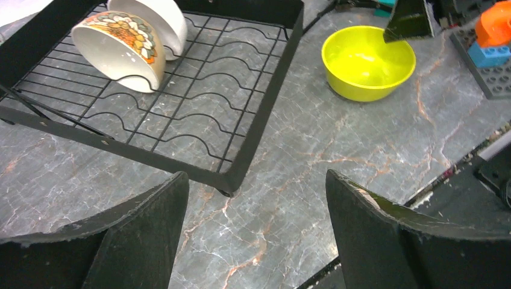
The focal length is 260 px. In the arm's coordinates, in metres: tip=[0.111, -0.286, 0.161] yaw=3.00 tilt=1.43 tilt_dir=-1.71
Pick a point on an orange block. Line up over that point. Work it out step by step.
Orange block: pixel (494, 22)
Spot straight below the gripper: (267, 236)
Error right in the image: about 0.313 m
Error up in the image: about 0.255 m
Image right, in the arm's axes = (cos(yaw), sin(yaw)) = (cos(3.00), sin(3.00)) = (-0.990, 0.141)
Image up, in the arm's axes = (-sin(yaw), cos(yaw)) = (-0.141, -0.990)
Move = error right * image right + error up * image up = 0.313 * (-0.990, 0.141) + 0.255 * (-0.141, -0.990) = (-0.346, -0.208) m
Goal = tip + move = (0.111, -0.286) + (-0.346, -0.208) = (-0.235, -0.494) m
Distance to move = sqrt((-0.346)^2 + (-0.208)^2) = 0.404 m
Lined up to begin with (within 0.02 m)? 0.404 >= 0.02, so no
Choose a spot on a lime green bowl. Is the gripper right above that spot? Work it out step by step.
Lime green bowl: pixel (369, 65)
Spot straight below the gripper: (267, 236)
Error right in the image: about 0.152 m
Error up in the image: about 0.224 m
Image right, in the arm's axes = (cos(yaw), sin(yaw)) = (cos(3.00), sin(3.00)) = (-0.990, 0.141)
Image up, in the arm's axes = (-sin(yaw), cos(yaw)) = (-0.141, -0.990)
Move = error right * image right + error up * image up = 0.152 * (-0.990, 0.141) + 0.224 * (-0.141, -0.990) = (-0.182, -0.200) m
Goal = tip + move = (0.111, -0.286) + (-0.182, -0.200) = (-0.071, -0.486) m
Distance to move = sqrt((-0.182)^2 + (-0.200)^2) = 0.270 m
Lined up (within 0.02 m)? 0.270 >= 0.02, so no
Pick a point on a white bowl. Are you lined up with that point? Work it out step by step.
White bowl: pixel (98, 34)
Spot straight below the gripper: (267, 236)
Error right in the image: about -0.197 m
Error up in the image: about 0.221 m
Image right, in the arm's axes = (cos(yaw), sin(yaw)) = (cos(3.00), sin(3.00)) = (-0.990, 0.141)
Image up, in the arm's axes = (-sin(yaw), cos(yaw)) = (-0.141, -0.990)
Move = error right * image right + error up * image up = -0.197 * (-0.990, 0.141) + 0.221 * (-0.141, -0.990) = (0.164, -0.247) m
Goal = tip + move = (0.111, -0.286) + (0.164, -0.247) = (0.275, -0.533) m
Distance to move = sqrt(0.164^2 + (-0.247)^2) = 0.296 m
Lined up (within 0.02 m)? 0.296 >= 0.02, so no
